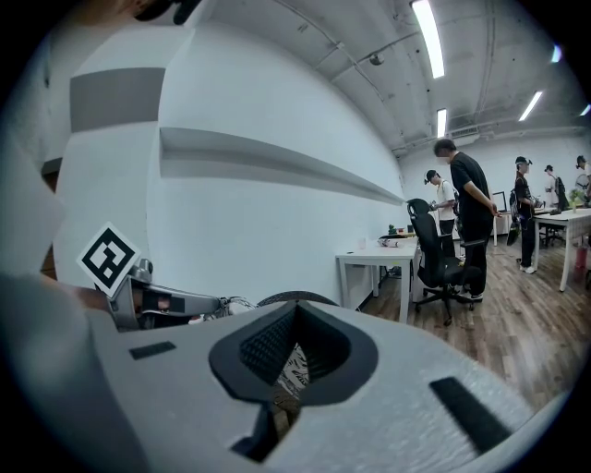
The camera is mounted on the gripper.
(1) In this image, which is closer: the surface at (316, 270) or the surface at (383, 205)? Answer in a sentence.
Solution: The surface at (316, 270) is nearer.
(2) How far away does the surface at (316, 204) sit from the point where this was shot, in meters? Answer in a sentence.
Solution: I'd estimate 1.105 meters.
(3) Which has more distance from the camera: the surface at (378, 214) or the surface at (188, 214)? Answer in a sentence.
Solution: The surface at (378, 214), it's more distant.
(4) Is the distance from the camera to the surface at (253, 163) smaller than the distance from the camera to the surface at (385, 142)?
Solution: Yes.
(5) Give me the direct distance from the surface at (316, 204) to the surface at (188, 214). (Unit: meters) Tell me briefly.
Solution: Approximately 0.873 meters.
